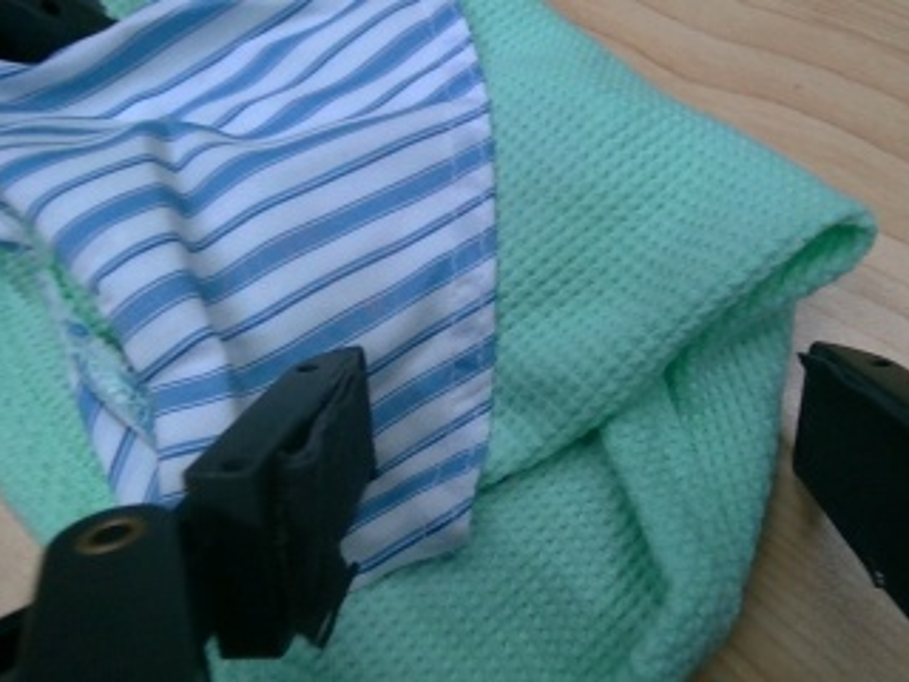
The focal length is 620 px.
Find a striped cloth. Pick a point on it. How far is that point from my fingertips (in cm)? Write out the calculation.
Where the fingertips would meet: pixel (581, 388), depth ≈ 11.2 cm
Striped cloth: pixel (231, 163), depth ≈ 11.2 cm
Forward = object depth − fingertip depth = 11.2 − 11.2 = 0.0 cm
Right of the fingertips ≈ -6.4 cm
Down from the fingertips ≈ -4.1 cm
Distance = √(forward² + right² + down²) = √(0.0² + (-6.4)² + (-4.1)²) = 7.6 cm
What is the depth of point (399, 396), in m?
0.096
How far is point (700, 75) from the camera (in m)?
0.136
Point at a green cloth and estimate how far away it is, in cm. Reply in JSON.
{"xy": [674, 234], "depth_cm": 10.1}
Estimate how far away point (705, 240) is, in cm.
9.9
